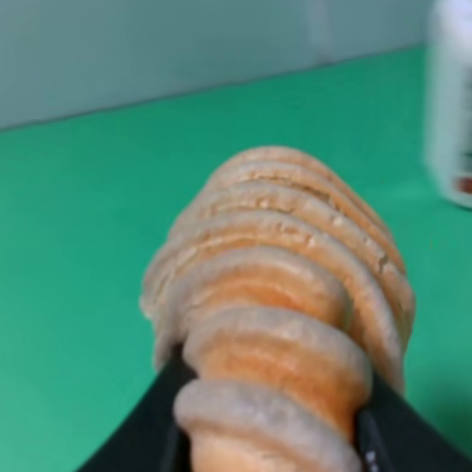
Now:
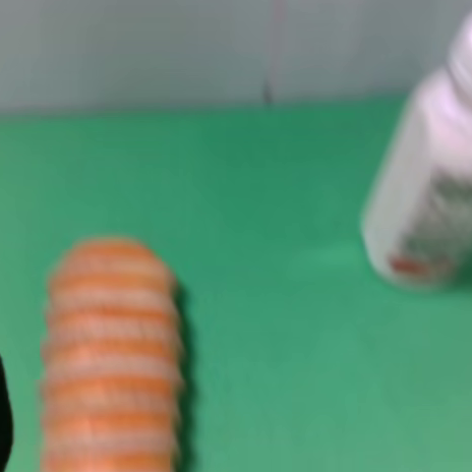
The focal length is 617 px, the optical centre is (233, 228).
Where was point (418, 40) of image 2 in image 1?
out of view
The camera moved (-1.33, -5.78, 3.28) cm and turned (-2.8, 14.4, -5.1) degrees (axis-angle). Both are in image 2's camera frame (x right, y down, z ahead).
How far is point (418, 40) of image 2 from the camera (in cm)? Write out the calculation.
Same point in image 1: out of view, so can't triangulate
Depth by eye ≈ 48.4 cm
